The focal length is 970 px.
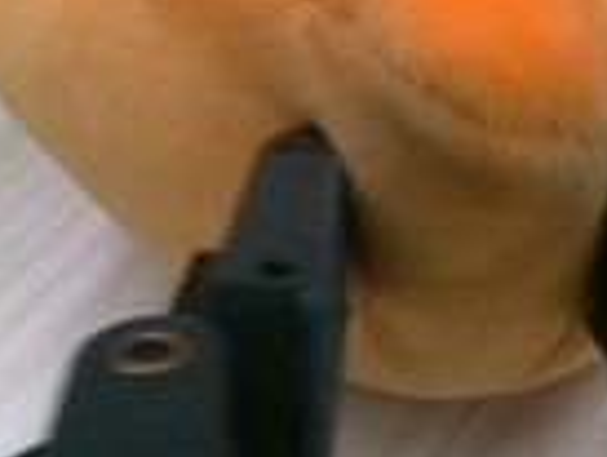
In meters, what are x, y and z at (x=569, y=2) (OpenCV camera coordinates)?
(0.028, -0.024, 0.098)

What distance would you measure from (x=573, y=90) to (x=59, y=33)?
0.060 m

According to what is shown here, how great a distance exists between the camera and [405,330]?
10.2cm

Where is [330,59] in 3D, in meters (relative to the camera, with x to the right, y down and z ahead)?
(0.003, -0.016, 0.090)

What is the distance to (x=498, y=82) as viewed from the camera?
97 mm

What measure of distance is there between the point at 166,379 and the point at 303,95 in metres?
0.038

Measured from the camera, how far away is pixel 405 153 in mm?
88

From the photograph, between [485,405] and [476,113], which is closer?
[476,113]

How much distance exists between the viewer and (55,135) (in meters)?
0.129

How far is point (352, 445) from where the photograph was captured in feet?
0.521

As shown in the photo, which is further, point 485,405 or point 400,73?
point 485,405

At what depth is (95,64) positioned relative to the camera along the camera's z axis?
11.2cm

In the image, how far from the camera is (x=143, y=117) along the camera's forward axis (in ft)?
0.368

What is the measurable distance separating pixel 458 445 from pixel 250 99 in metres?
0.080

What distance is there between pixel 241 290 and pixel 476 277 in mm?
30

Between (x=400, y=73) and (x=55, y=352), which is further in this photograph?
(x=55, y=352)

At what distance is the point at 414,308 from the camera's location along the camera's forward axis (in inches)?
3.91

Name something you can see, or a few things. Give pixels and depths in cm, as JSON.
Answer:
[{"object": "orange plush", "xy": [436, 68], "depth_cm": 9.8}]
